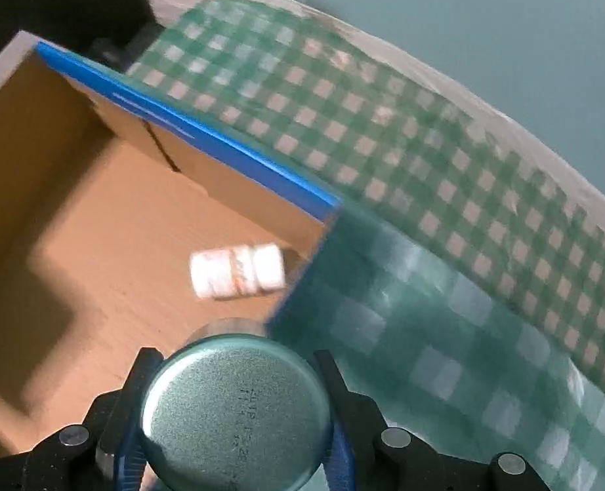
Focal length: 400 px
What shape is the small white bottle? A small cylinder
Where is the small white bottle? The small white bottle is lying in the cardboard box.
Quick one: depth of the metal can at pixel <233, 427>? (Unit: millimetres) 79
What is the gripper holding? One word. Can
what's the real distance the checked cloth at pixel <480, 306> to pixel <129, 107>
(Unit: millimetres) 273
